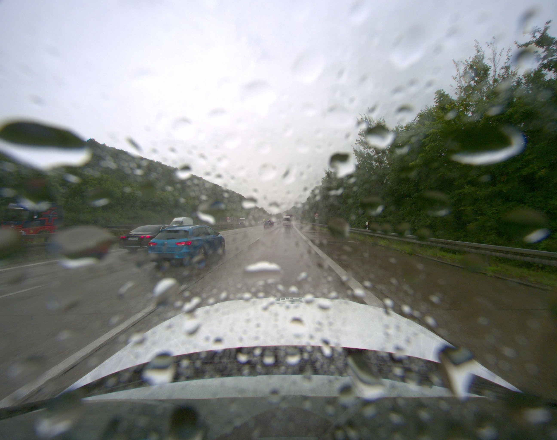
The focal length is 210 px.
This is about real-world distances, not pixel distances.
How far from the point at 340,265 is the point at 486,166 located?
899 centimetres

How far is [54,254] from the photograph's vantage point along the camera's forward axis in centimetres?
990

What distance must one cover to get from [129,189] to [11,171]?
2271 centimetres

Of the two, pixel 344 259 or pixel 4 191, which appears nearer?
pixel 344 259

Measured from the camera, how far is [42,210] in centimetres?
2032

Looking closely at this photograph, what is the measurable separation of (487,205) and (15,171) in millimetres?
51644

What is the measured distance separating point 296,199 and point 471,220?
109ft

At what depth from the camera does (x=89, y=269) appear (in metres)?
7.14

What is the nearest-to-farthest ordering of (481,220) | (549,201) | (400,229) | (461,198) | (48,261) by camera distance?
(549,201) < (48,261) < (481,220) < (461,198) < (400,229)

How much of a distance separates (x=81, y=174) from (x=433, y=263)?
183 feet

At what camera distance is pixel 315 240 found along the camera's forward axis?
145 ft

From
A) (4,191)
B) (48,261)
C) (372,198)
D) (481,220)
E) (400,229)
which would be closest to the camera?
(48,261)

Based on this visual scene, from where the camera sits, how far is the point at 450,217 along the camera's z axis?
12.0 m

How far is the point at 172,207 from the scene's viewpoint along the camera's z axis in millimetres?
69730

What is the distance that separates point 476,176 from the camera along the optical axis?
10.9 metres

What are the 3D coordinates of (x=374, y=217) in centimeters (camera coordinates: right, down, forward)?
(971, -14, 2195)

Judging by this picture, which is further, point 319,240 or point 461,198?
point 319,240

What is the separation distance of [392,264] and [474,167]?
750 cm

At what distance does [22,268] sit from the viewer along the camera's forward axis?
6847mm

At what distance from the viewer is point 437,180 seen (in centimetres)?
1304

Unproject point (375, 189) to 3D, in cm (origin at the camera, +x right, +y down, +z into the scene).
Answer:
(958, -299, 2136)

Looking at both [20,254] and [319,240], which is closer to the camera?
[20,254]

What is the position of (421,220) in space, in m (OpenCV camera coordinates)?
(9.62, 0.11, 14.46)
